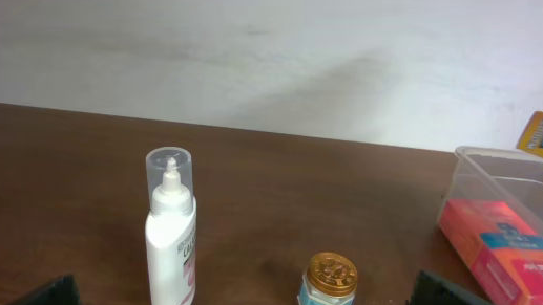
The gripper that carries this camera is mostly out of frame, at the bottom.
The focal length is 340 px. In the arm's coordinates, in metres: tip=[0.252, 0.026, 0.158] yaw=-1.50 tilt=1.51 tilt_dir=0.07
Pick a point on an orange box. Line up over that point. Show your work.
Orange box: at (531, 283)
Where the gripper would land: below the picture
Error right in the picture ≈ 0.251 m
Error up in the picture ≈ 0.137 m
Picture right, in the arm's axes = (cos(yaw), sin(yaw)) = (cos(-1.50), sin(-1.50)) = (0.071, -0.997)
Picture up, in the arm's axes = (-sin(yaw), cos(yaw)) = (0.997, 0.071)
Move = error right * picture right + error up * picture up = 0.251 * (0.071, -0.997) + 0.137 * (0.997, 0.071) = (0.154, -0.241) m
Target = tip + move = (0.252, 0.026) + (0.154, -0.241) = (0.406, -0.215) m
Distance to move = sqrt(0.154^2 + (-0.241)^2) = 0.286 m
Already lined up (within 0.02 m)? 0.286 >= 0.02, so no
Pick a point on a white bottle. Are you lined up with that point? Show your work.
White bottle: at (171, 217)
Where the gripper would land: below the picture
Error right in the picture ≈ -0.045 m
Error up in the picture ≈ 0.114 m
Picture right, in the arm's axes = (cos(yaw), sin(yaw)) = (cos(-1.50), sin(-1.50)) = (0.071, -0.997)
Picture up, in the arm's axes = (-sin(yaw), cos(yaw)) = (0.997, 0.071)
Move = error right * picture right + error up * picture up = -0.045 * (0.071, -0.997) + 0.114 * (0.997, 0.071) = (0.110, 0.053) m
Target = tip + move = (0.252, 0.026) + (0.110, 0.053) = (0.362, 0.079) m
Distance to move = sqrt(0.110^2 + 0.053^2) = 0.122 m
Lined up (within 0.02 m)? 0.122 >= 0.02, so no
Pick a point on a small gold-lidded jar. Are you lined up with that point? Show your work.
Small gold-lidded jar: at (326, 297)
Where the gripper would land: below the picture
Error right in the picture ≈ 0.073 m
Error up in the picture ≈ 0.115 m
Picture right, in the arm's axes = (cos(yaw), sin(yaw)) = (cos(-1.50), sin(-1.50)) = (0.071, -0.997)
Picture up, in the arm's axes = (-sin(yaw), cos(yaw)) = (0.997, 0.071)
Move = error right * picture right + error up * picture up = 0.073 * (0.071, -0.997) + 0.115 * (0.997, 0.071) = (0.120, -0.065) m
Target = tip + move = (0.252, 0.026) + (0.120, -0.065) = (0.372, -0.039) m
Distance to move = sqrt(0.120^2 + (-0.065)^2) = 0.136 m
Lined up (within 0.02 m)? 0.136 >= 0.02, so no
